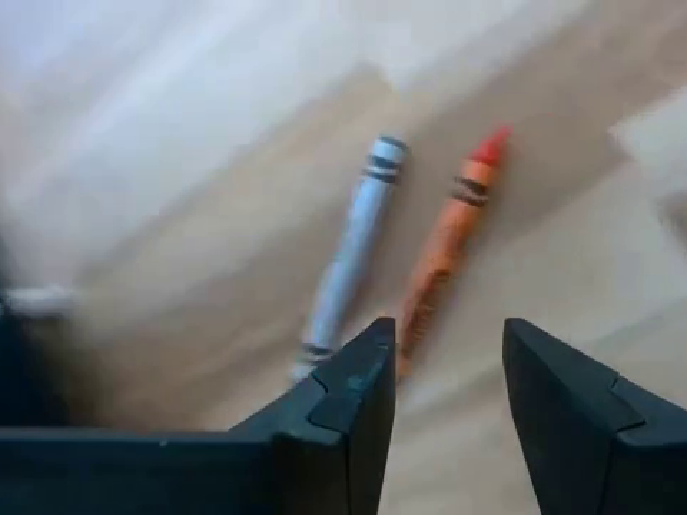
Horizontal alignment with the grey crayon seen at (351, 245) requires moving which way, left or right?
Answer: Left.
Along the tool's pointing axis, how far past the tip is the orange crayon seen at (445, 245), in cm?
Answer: 3.3 centimeters.
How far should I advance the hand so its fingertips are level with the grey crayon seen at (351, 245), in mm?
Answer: 40 millimeters.
